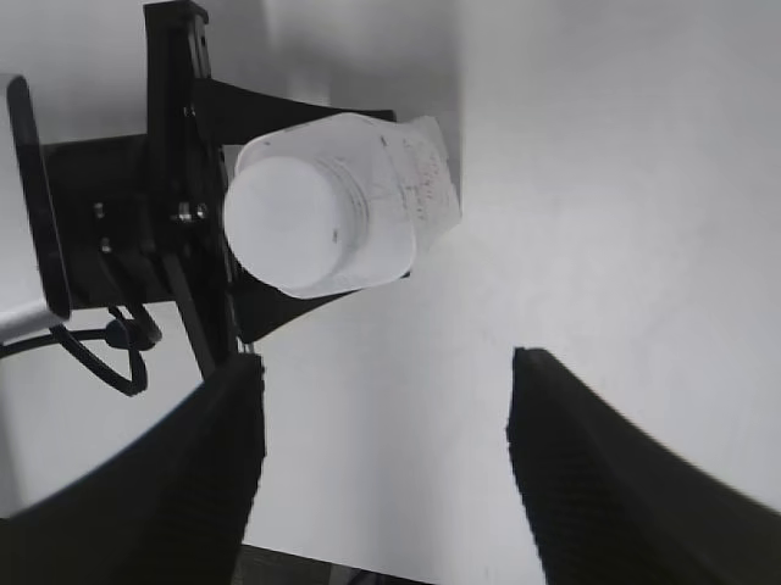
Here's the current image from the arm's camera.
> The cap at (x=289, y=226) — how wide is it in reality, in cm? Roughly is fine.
~4 centimetres.
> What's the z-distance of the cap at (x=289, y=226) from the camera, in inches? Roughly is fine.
~7 inches.
